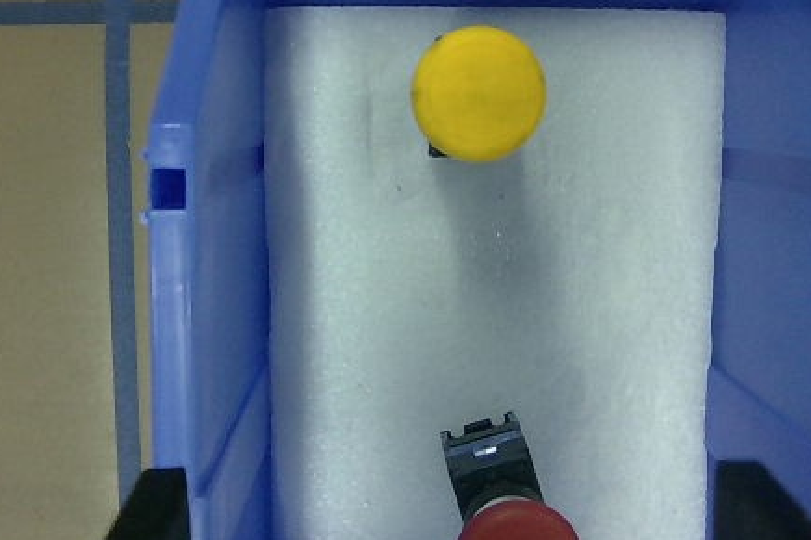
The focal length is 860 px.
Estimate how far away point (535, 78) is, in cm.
24.1
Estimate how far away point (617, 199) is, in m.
0.320
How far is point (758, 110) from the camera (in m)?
0.291
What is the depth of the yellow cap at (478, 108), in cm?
23.7
